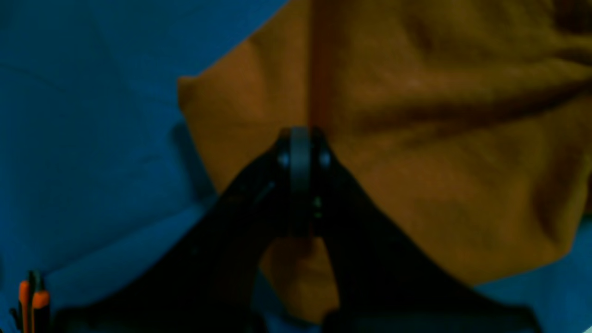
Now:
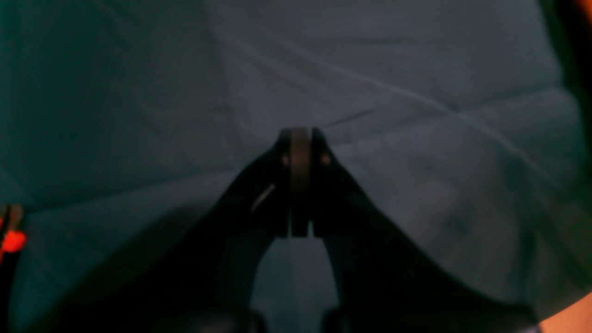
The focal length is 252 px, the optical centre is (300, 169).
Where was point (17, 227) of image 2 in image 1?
[40, 288]
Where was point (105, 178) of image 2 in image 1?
[84, 239]
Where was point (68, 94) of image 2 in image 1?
[43, 173]
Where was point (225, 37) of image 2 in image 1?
[135, 88]
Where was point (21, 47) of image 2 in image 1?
[7, 142]
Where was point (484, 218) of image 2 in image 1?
[465, 227]
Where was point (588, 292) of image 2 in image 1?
out of view
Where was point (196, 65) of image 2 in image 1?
[120, 122]
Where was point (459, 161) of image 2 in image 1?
[411, 160]
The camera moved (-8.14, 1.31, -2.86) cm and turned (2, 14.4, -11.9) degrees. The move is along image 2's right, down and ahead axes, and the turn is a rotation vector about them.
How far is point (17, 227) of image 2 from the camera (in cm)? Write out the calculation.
Same point in image 1: (40, 288)
Lens distortion: too large to triangulate
Depth by eye ≈ 16.4 cm
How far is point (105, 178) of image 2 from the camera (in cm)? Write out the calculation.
Same point in image 1: (84, 239)
Lens distortion: small
Without the rotation = (84, 239) rotated by (-2, -14.4, 11.9) degrees = (-79, 203)
Shift in x = -79 - 105 = -184 px
Pixels from centre = -79 - 300 = -379 px
Depth = (focal length * move right - pixels from centre * move ahead) / shift = (252 * (-8.14) - (-379) * (-2.86)) / (-184) = (-2051.28 - 1083.94) / (-184) = -3135.22 / (-184) = 17.0 cm
